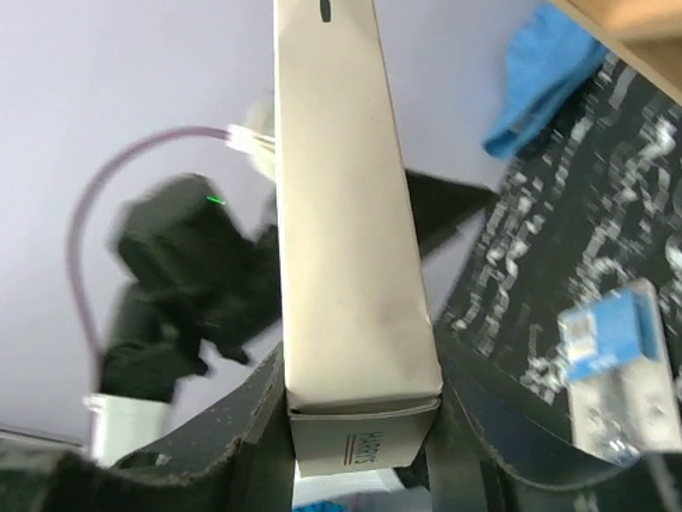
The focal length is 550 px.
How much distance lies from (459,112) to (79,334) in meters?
0.598

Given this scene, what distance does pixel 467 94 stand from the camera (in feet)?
2.586

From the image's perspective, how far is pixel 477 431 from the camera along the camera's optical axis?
0.084m

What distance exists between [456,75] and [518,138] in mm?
126

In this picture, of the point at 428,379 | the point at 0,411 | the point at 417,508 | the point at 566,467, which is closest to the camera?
the point at 566,467

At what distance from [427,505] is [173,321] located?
44.1cm

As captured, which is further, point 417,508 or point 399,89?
point 399,89

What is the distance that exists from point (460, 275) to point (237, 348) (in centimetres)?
46.5

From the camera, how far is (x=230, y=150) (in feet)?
2.365

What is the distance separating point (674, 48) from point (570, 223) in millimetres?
272

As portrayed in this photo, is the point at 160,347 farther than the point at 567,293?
No

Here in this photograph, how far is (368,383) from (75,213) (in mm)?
673

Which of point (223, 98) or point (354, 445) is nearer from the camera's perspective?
point (354, 445)

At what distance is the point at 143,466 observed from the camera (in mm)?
69

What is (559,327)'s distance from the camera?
0.569m

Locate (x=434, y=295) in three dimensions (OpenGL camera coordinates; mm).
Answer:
(139, -59, -811)

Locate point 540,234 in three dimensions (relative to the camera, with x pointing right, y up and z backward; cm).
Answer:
(24.2, 2.5, -65.3)

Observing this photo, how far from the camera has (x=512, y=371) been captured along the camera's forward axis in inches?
23.96

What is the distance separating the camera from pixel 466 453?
0.258 feet

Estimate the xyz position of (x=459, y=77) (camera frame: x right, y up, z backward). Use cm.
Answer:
(16.8, 25.1, -77.9)

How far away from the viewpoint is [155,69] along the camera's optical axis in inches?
26.68

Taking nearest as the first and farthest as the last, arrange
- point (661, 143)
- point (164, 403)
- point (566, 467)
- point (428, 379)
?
1. point (566, 467)
2. point (428, 379)
3. point (164, 403)
4. point (661, 143)

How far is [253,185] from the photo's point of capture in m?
0.737
